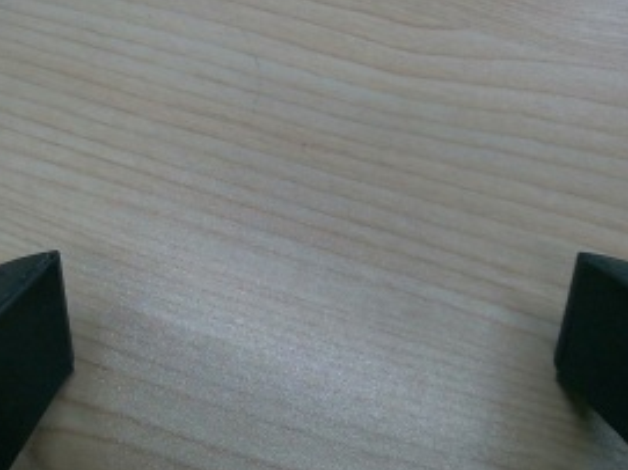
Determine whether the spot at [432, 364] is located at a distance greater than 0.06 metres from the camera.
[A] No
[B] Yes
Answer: B
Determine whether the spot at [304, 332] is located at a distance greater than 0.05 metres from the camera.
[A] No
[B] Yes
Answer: B
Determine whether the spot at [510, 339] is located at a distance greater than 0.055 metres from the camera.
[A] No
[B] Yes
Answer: B
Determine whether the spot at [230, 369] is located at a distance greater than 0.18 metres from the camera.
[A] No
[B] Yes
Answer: A
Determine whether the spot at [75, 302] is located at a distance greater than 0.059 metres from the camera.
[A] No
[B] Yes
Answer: B
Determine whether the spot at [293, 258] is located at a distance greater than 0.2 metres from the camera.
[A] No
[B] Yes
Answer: A
